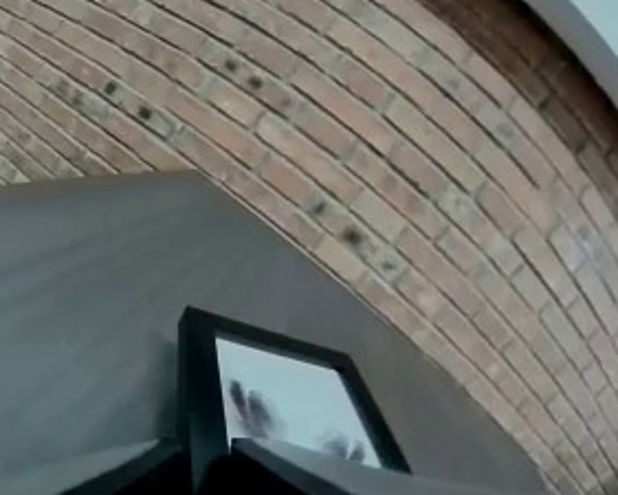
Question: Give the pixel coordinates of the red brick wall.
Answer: (392,115)

